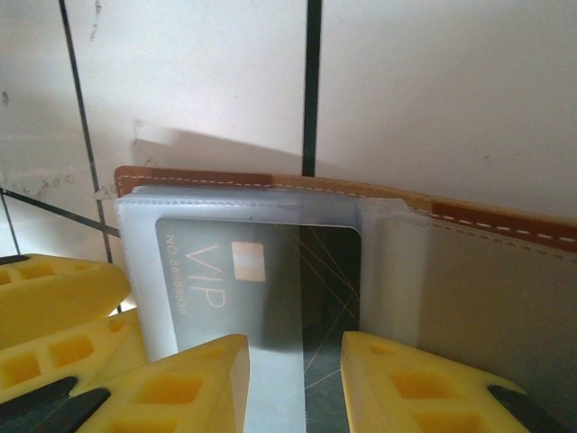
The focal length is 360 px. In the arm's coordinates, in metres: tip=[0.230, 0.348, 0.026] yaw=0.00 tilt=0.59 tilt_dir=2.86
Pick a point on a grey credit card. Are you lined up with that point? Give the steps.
Grey credit card: pixel (277, 284)
Where the gripper would land: (299, 348)
Gap right in the image ≈ -0.005 m
Gap up in the image ≈ 0.018 m
Image right, in the arm's axes = (cos(yaw), sin(yaw)) = (cos(0.00), sin(0.00)) = (1.000, 0.000)
Image up, in the arm's axes = (-sin(yaw), cos(yaw)) = (0.000, 1.000)
Move = gap right * image right + gap up * image up = -0.005 * (1.000, 0.000) + 0.018 * (0.000, 1.000) = (-0.005, 0.018) m
New position = tip + move = (0.230, 0.348) + (-0.005, 0.018) = (0.225, 0.366) m
Distance to move = sqrt((-0.005)^2 + 0.018^2) = 0.019 m
Lined up (within 0.02 m)? 0.019 < 0.02, so yes
